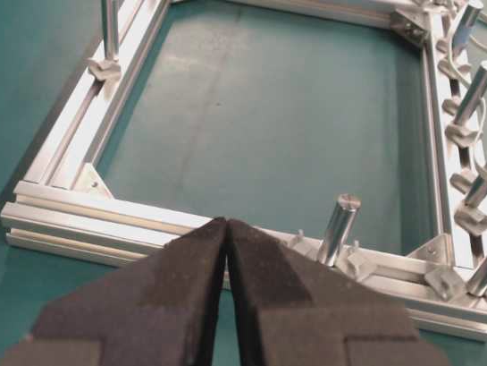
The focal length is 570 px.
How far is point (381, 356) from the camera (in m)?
0.075
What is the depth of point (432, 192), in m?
0.408
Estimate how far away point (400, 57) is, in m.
0.530
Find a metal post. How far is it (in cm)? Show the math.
Position in the image: (347, 206)
Edge pixels: (328, 225), (348, 233)
Apparent size = √((348 - 328)² + (233 - 225)²) = 22 px
True size ≈ 1.2 cm
Distance from the camera = focal length · true size / apparent size = 570 · 1.2 / 22 = 31.1 cm
